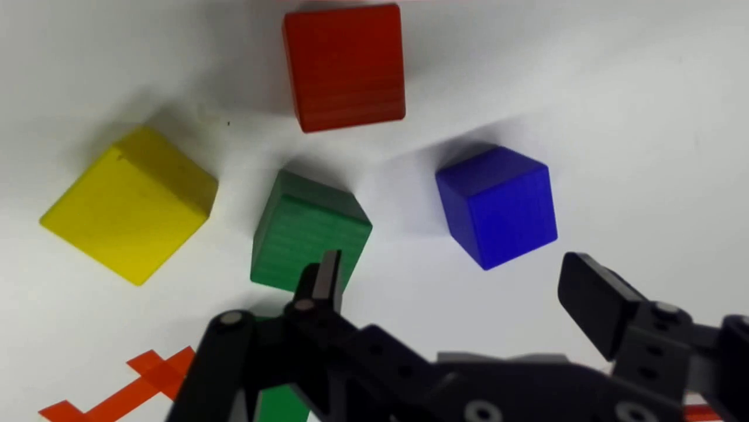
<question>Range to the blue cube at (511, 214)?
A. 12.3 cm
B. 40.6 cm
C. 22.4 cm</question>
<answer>C</answer>
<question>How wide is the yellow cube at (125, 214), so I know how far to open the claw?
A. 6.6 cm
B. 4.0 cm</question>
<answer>A</answer>
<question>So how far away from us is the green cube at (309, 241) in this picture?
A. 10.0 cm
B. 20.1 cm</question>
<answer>B</answer>
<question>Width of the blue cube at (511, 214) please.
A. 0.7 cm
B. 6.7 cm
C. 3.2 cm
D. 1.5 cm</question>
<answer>B</answer>
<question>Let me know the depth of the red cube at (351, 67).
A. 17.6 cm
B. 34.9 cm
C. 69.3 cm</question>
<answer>A</answer>
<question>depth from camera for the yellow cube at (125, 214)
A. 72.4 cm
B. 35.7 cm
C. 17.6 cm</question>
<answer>C</answer>
